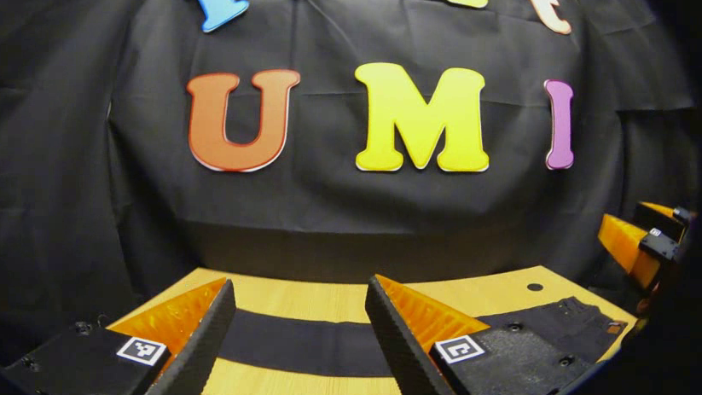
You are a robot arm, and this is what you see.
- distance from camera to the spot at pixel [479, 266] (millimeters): 643
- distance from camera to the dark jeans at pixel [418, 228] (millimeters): No dark jeans in this image
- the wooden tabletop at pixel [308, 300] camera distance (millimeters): 546
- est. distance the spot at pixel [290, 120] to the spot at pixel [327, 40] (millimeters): 260
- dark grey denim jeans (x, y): Dark grey denim jeans not found
